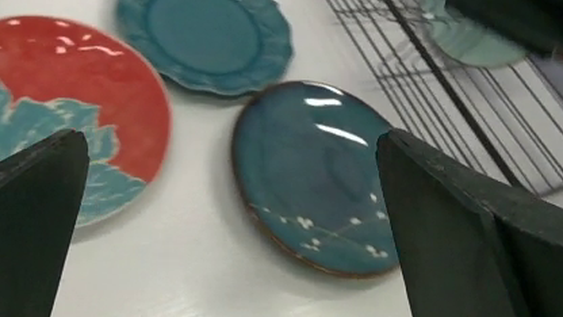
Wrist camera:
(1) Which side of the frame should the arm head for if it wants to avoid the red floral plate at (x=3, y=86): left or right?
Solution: Right
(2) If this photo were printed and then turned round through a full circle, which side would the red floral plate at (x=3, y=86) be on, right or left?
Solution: Left
